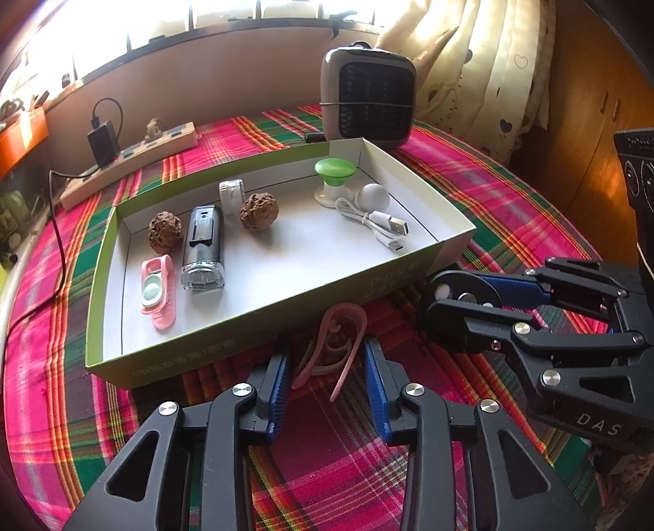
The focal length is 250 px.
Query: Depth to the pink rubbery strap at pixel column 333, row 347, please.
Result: 12.3 centimetres
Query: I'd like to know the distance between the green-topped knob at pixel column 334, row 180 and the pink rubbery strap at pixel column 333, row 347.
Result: 12.4 centimetres
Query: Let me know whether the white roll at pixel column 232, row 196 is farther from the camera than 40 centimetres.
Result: no
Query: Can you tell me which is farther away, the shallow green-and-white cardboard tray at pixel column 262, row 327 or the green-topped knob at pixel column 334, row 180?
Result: the green-topped knob
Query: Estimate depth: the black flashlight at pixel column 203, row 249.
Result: 13.8 centimetres
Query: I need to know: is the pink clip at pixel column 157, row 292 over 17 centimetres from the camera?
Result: no
